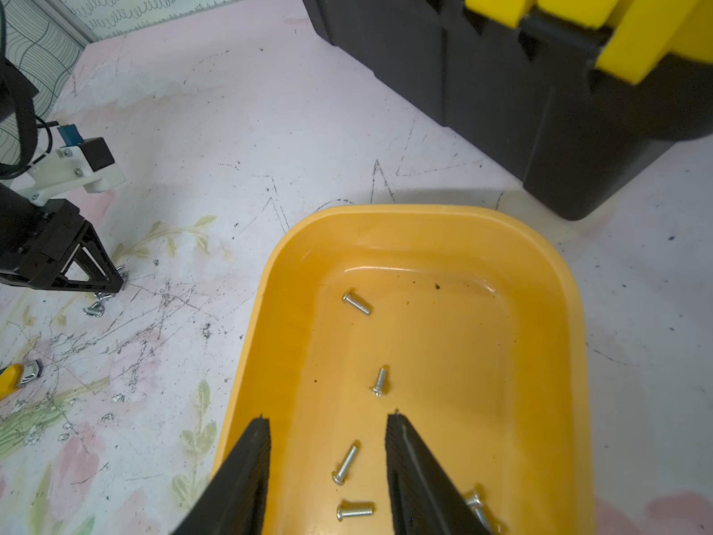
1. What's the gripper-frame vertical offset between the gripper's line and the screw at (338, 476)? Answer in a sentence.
Viewed through the wrist-mounted camera, the screw at (338, 476) is displaced vertically from the gripper's boresight by 4.5 inches down.
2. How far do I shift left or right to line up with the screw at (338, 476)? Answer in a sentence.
The off-center distance of the screw at (338, 476) from the gripper centerline is 0.3 inches to the right.
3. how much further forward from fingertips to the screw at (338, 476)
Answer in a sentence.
Along where the gripper points, the separation between its tips and the screw at (338, 476) is 2.1 inches.
